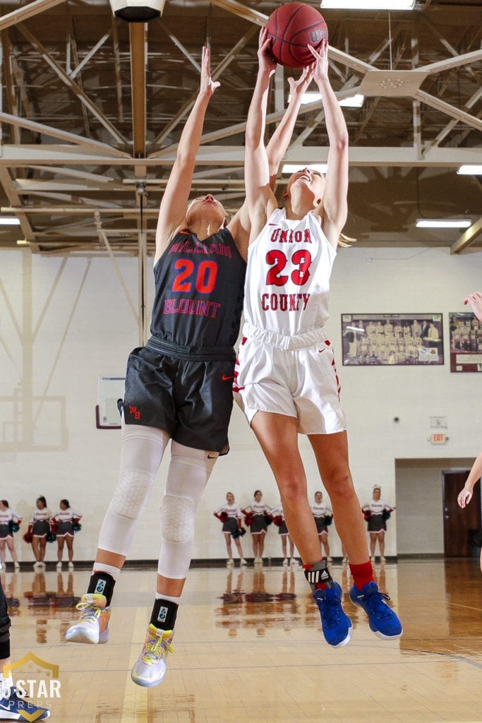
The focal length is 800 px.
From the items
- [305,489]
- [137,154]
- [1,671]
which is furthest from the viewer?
[137,154]

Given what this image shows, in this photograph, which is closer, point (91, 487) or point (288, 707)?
point (288, 707)

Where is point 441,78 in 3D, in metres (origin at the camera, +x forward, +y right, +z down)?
(17.36, 4.34, -6.14)

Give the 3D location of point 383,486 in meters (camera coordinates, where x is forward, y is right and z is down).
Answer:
(20.59, 3.66, 3.22)

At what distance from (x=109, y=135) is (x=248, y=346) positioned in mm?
16337

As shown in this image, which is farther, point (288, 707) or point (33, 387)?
point (33, 387)

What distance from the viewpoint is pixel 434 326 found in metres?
21.2

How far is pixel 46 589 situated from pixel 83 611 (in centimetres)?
1108

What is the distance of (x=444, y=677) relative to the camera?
22.1 feet

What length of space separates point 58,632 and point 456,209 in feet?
52.3

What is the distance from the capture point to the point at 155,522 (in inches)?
782

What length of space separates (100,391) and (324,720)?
15.5m

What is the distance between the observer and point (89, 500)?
19906 mm

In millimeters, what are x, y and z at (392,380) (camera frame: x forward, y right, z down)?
(21047, 3986, 510)

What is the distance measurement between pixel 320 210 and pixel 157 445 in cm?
170

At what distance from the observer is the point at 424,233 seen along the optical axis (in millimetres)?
21438

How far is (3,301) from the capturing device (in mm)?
20406

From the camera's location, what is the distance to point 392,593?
42.4ft

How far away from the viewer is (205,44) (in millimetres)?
15797

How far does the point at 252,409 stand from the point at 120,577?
1283cm

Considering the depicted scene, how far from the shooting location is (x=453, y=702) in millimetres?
5902

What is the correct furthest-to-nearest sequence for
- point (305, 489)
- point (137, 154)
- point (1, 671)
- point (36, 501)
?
point (36, 501), point (137, 154), point (1, 671), point (305, 489)

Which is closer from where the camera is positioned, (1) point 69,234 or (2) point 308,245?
(2) point 308,245
